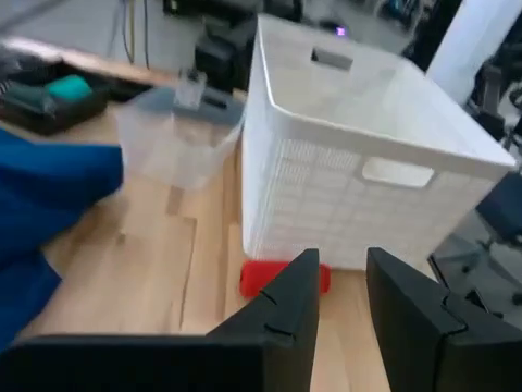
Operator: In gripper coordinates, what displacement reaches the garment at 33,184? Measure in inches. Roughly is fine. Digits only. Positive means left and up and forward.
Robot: (12, -2, 9)
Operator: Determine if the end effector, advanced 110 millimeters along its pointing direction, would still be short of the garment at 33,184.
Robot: yep
